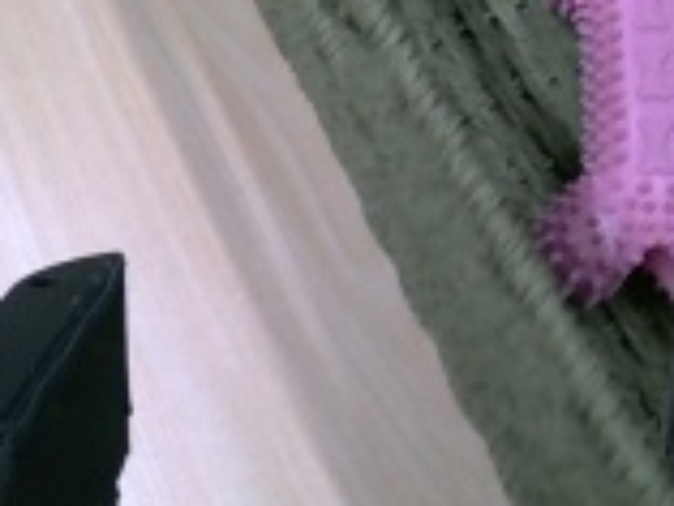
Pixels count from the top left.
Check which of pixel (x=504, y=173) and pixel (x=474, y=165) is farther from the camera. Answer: pixel (x=504, y=173)
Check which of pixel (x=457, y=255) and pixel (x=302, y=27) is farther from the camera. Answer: pixel (x=302, y=27)
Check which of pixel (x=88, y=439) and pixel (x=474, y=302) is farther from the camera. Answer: pixel (x=474, y=302)
